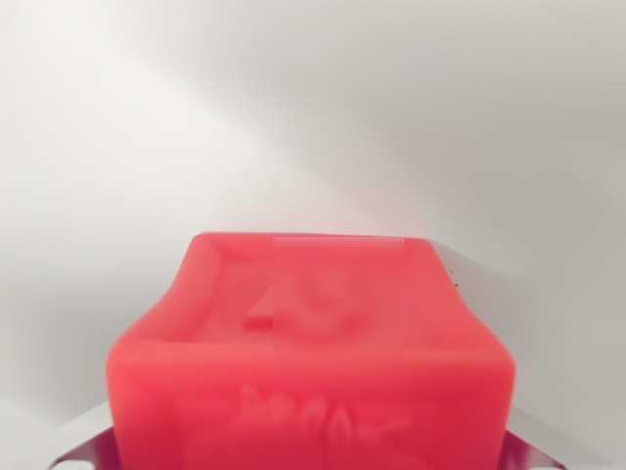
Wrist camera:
> In this photo, does the spot at pixel (41,326) lie less than 9 cm from the point the shot was taken from? Answer yes or no.
no
> How far does the camera sit from the spot at pixel (140,287)?
roughly 12.2 cm
> Where along the depth axis is the spot at pixel (406,129), counting from the camera?
roughly 11.1 cm
> What's the depth of the spot at pixel (380,127) in this frame?
roughly 11.1 cm
> What distance separates the spot at pixel (298,242) from the camera?
roughly 10.5 cm
> How far from the spot at pixel (298,242) is the spot at pixel (488,299)?
roughly 5.1 cm
